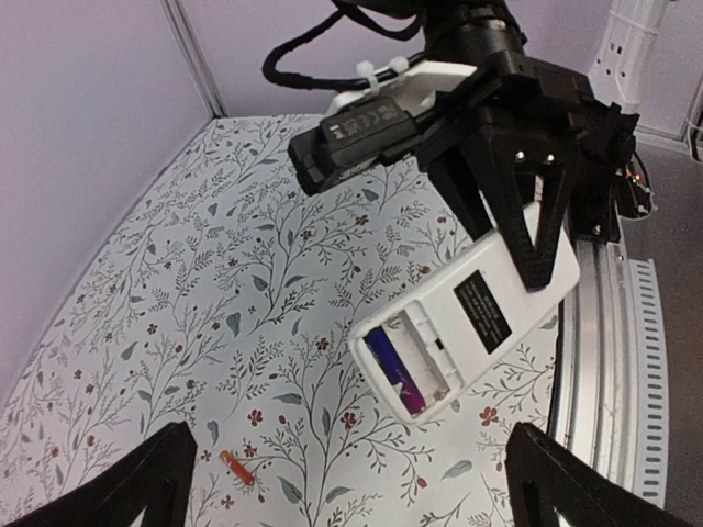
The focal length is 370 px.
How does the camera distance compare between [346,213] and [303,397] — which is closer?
[303,397]

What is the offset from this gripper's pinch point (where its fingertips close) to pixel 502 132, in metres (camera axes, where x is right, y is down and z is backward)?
(0.068, -0.108, -0.058)

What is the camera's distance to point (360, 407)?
13.33 inches

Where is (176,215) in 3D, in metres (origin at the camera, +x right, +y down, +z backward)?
(-0.288, -0.070, -0.582)

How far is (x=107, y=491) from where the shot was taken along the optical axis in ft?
0.18

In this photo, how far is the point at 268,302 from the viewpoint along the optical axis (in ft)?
1.43

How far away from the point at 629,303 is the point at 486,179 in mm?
322

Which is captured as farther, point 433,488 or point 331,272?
point 331,272

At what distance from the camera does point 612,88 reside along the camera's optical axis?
312 mm

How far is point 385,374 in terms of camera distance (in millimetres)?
152

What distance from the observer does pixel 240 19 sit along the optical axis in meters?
0.63

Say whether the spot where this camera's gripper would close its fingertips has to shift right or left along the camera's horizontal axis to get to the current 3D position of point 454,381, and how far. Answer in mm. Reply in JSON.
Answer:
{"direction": "right", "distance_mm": 47}

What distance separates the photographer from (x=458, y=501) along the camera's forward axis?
26.6 centimetres

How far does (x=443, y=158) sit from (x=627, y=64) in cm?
30.3

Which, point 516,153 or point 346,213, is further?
point 346,213

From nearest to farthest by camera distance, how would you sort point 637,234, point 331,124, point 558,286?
point 331,124, point 558,286, point 637,234

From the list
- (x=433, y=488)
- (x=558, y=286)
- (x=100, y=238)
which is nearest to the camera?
(x=558, y=286)

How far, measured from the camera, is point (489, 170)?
159 mm

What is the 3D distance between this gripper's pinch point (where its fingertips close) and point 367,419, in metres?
0.26

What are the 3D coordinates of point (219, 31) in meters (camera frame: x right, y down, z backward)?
(-0.273, -0.480, -0.664)

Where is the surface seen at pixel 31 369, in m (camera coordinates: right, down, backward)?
(-0.507, 0.179, -0.433)

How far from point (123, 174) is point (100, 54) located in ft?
0.79

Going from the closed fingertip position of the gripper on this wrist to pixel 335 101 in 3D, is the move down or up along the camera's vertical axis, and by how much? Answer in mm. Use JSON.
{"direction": "up", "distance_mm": 118}

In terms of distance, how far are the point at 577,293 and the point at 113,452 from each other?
1.846ft

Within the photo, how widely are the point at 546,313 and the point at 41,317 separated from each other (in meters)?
0.71

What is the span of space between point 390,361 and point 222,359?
0.30 metres

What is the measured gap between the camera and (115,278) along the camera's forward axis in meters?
0.52
